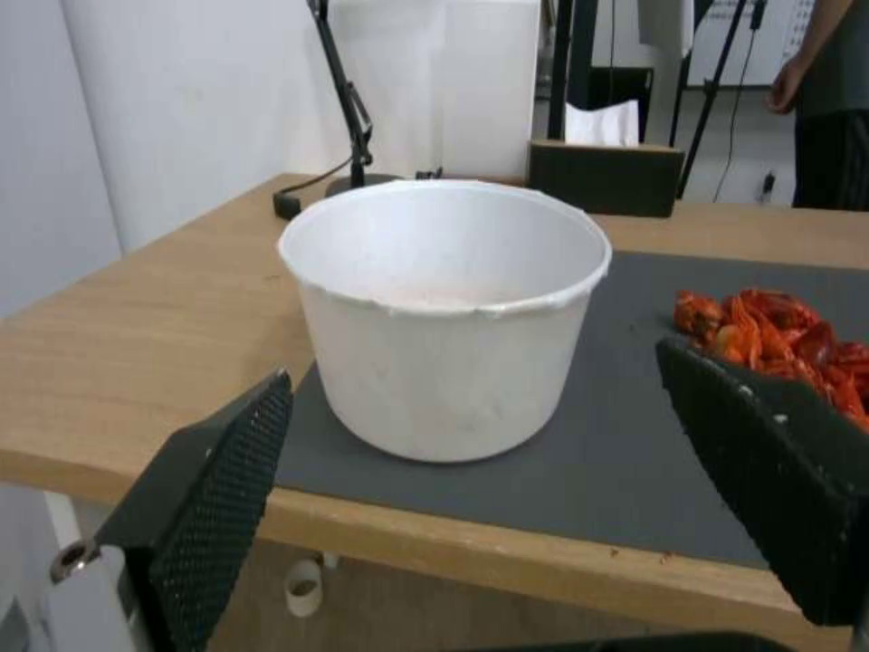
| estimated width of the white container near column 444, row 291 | 17 cm. |
